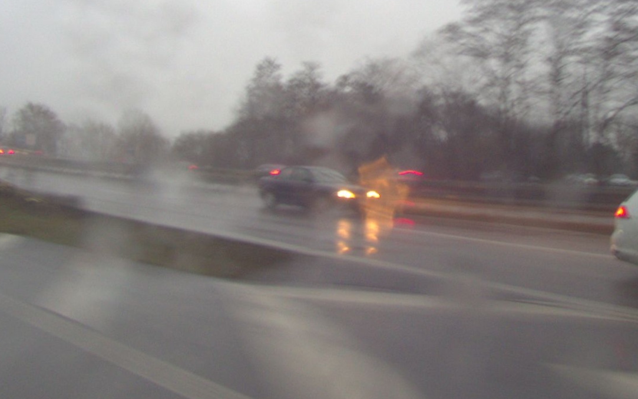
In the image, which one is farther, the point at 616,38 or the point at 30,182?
the point at 616,38

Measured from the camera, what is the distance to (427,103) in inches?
2291

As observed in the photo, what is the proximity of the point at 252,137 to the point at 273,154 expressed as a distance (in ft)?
16.1

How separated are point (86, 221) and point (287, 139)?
51567mm

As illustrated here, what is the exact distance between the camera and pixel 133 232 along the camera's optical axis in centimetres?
1304

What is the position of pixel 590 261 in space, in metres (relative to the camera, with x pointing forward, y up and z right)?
(7.36, -0.77, 3.48)

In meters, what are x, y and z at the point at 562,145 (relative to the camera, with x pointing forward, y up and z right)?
(7.81, 0.71, 3.36)

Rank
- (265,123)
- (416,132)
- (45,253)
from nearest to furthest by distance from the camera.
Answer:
(45,253), (416,132), (265,123)

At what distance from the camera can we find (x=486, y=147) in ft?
133

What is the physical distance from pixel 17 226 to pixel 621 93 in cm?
4057

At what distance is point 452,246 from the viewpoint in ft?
39.0

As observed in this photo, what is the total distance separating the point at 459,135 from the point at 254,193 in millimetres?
33625

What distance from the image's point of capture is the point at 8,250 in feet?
38.1

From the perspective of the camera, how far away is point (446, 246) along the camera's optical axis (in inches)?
463

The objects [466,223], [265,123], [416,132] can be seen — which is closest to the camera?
[466,223]

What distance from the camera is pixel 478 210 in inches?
661

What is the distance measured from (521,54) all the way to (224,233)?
39050 mm

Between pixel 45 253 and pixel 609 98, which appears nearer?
pixel 45 253

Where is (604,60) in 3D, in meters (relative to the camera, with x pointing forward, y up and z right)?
(38.26, 9.19, 19.58)

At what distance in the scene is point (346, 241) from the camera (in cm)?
1186

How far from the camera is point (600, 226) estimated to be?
7.28 metres

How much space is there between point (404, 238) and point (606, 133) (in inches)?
1510

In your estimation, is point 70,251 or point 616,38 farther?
point 616,38
